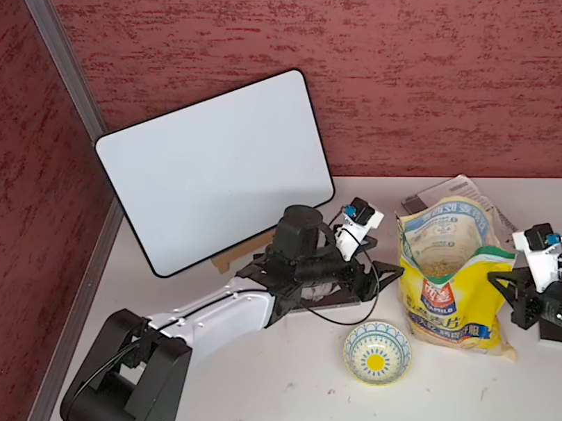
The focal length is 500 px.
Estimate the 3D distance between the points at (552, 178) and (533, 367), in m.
0.522
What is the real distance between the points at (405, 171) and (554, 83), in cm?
39.0
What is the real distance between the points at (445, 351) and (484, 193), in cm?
43.2
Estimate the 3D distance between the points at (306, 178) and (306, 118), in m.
0.138
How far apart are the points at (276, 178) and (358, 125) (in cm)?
22.2
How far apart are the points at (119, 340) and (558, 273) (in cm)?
56.7
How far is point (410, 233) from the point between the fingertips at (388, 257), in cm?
5.5
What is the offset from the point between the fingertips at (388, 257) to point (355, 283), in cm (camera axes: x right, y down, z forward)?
-5.9, 3.5, -8.1
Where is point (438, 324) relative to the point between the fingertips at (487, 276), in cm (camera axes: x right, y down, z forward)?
-7.2, 8.5, 3.2
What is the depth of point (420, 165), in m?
1.245
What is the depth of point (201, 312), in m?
0.559
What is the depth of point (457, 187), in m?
1.207
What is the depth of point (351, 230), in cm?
75.5
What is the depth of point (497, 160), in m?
1.232
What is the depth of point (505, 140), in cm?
118.0
